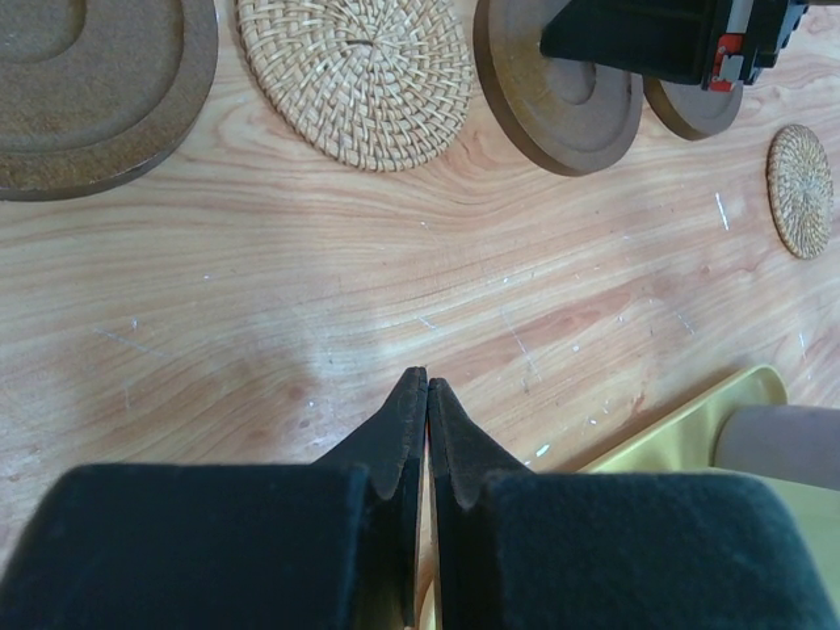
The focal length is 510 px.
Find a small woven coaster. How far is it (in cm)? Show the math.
Location: (798, 190)
Edges: (795, 123), (805, 259)
Span in pixels = sqrt((805 - 795)^2 + (259 - 123)^2) = 136 px
Actual span ≈ 10.9 cm
Distance = focal length * actual span / span in pixels = 510 * 10.9 / 136 = 40.9 cm
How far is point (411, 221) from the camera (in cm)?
21.0
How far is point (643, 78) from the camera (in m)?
0.296
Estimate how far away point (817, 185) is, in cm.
42.0
